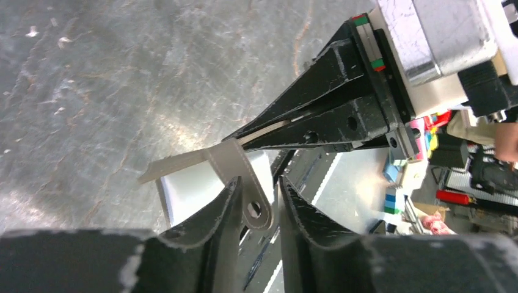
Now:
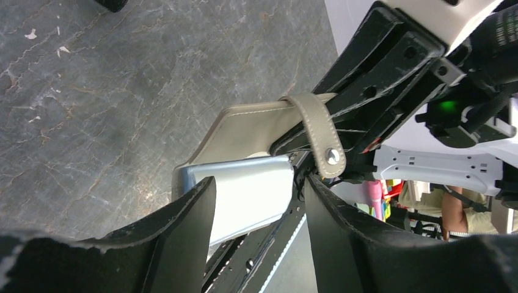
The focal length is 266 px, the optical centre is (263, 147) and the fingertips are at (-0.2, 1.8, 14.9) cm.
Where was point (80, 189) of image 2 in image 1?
[113, 164]
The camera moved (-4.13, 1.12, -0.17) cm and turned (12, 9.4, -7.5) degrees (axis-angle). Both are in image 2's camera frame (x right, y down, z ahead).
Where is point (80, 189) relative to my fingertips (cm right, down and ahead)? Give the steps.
Match in image 1: (113, 164)
Lens distortion: small
Corrected for the turn = (113, 164) rotated by (-12, -9.4, 7.5) degrees = (38, 201)
Disparity in x = 38 - 80 = -42 px
Pixels from centre = 38 - 263 = -225 px
Depth = (focal length * move right - pixels from centre * move ahead) / disparity = (266 * (-4.13) - (-225) * (-0.17)) / (-42) = (-1098.58 - 38.25) / (-42) = -1136.83 / (-42) = 27.1 cm
Right of the camera: about -18.9 cm
Down from the camera: about 4.3 cm
Offset = (right, down, depth) - fingertips = (-18.9, 4.3, 27.1) - (-0.2, 1.8, 14.9) = (-18.7, 2.5, 12.2) cm
Would the fingertips close on that exact spot? no
